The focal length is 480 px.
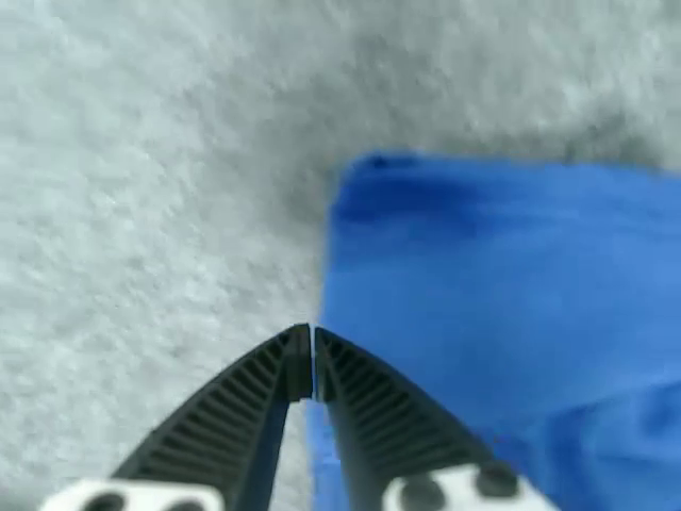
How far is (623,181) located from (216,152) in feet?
0.41

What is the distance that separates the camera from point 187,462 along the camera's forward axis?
0.08m

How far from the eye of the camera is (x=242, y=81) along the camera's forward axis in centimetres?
15.4

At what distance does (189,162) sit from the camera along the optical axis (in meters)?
0.16

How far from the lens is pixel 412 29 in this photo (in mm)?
149

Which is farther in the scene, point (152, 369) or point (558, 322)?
point (152, 369)

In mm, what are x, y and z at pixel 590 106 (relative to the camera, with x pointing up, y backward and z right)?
(46, -148, 77)

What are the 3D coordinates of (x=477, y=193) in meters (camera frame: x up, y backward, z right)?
(0.019, -0.143, 0.041)

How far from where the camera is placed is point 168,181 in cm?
16.0

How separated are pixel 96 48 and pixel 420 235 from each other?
0.397 ft

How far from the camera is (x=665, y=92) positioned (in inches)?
5.73

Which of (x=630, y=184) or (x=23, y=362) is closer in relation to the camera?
(x=630, y=184)

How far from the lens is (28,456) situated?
177 millimetres

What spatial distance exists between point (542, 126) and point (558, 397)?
0.08m

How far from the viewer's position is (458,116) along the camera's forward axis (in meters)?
0.15

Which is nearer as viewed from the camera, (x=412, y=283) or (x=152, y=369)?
(x=412, y=283)

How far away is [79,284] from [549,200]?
156 millimetres

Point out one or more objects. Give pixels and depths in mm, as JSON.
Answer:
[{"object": "blue shirt", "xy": [510, 299], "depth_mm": 147}]
